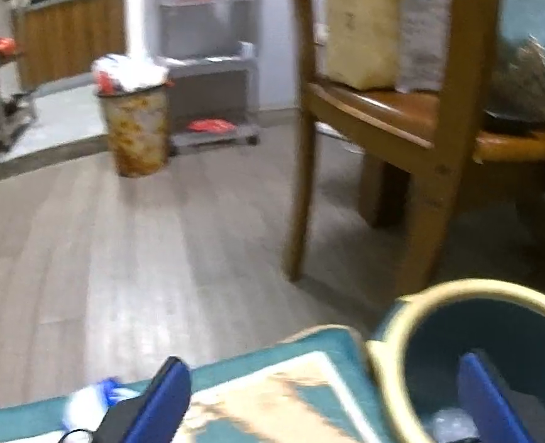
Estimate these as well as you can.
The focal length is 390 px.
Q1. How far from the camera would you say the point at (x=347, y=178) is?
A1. Depth: 120.5 cm.

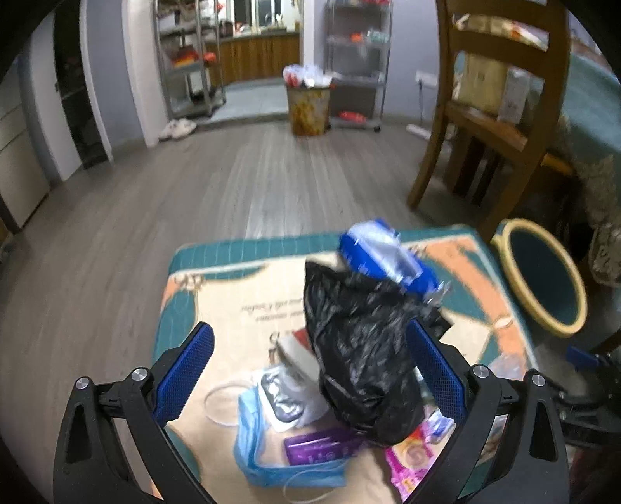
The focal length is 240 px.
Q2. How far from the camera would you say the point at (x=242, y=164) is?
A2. Depth: 99.3 cm.

